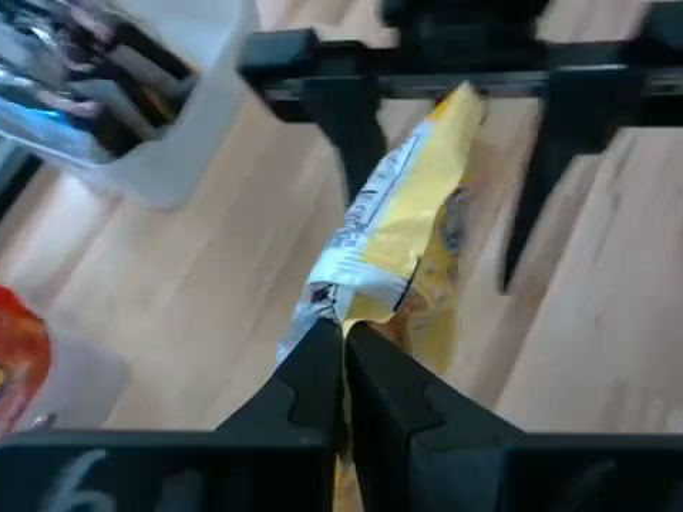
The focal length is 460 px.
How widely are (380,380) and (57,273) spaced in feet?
1.159

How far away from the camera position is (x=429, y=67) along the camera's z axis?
0.189 meters

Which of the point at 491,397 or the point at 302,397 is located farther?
the point at 491,397

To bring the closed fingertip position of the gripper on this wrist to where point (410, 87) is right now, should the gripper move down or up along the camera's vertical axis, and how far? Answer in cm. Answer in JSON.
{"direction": "up", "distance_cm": 9.0}

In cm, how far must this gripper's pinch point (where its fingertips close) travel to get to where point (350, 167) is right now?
10.2

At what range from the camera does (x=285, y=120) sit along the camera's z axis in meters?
0.233

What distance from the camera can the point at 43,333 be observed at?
261mm

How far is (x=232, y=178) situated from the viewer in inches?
13.93

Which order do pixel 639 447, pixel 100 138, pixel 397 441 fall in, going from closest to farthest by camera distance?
pixel 639 447
pixel 397 441
pixel 100 138

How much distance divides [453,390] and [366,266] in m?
0.042

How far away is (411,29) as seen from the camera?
185 mm

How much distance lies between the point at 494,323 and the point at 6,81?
13.14 inches

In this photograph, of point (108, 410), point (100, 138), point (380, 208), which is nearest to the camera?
point (380, 208)

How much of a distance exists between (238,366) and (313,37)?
206 mm

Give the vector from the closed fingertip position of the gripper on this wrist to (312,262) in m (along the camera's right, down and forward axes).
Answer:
(-0.021, -0.015, 0.210)

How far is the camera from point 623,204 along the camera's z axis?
0.307 metres

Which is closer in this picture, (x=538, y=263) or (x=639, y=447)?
(x=639, y=447)

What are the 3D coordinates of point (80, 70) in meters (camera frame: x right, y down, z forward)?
(-0.151, -0.107, 0.253)

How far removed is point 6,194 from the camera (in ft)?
1.202

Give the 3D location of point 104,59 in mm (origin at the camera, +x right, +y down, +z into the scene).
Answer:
(-139, -115, 258)

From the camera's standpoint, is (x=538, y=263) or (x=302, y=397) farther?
(x=538, y=263)

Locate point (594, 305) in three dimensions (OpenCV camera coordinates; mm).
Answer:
(150, 29, 287)

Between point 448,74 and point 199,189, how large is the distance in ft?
0.745

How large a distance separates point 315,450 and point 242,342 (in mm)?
283

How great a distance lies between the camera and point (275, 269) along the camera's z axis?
323mm

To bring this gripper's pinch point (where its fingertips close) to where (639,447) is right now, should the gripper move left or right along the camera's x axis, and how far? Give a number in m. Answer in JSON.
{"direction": "right", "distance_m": 0.023}

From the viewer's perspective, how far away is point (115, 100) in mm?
264
